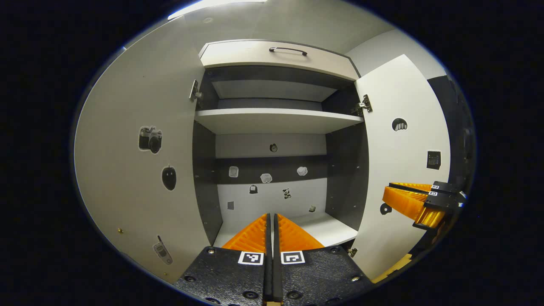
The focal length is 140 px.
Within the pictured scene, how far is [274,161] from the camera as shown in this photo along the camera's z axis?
0.57m

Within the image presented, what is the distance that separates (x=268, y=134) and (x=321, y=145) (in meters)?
0.26

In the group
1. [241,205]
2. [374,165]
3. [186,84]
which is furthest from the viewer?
[241,205]

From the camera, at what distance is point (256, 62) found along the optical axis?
28.0cm

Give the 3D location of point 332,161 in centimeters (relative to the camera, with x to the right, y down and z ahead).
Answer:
(26.3, 3.1, 55.2)

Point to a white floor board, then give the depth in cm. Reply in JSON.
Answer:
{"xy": [327, 227], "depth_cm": 43.6}

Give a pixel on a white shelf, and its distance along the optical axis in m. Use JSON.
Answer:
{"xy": [276, 120], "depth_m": 0.361}

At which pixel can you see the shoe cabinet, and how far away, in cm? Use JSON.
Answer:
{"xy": [272, 170], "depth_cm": 56.8}

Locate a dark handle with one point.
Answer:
(288,50)

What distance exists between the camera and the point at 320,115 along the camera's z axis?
0.34 meters

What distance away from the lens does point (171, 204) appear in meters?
0.16

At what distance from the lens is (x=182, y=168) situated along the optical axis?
21.5cm

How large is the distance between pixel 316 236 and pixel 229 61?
678mm

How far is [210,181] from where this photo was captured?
1.400 ft

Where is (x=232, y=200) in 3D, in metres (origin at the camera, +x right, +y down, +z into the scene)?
(-0.168, 0.218, 0.530)

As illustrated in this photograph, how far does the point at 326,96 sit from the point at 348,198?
0.49 meters

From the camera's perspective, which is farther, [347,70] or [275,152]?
[275,152]

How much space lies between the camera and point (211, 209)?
391mm

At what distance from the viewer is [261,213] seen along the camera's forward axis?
0.55 meters

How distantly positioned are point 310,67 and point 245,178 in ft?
1.69

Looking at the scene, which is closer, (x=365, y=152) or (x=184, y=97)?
(x=184, y=97)
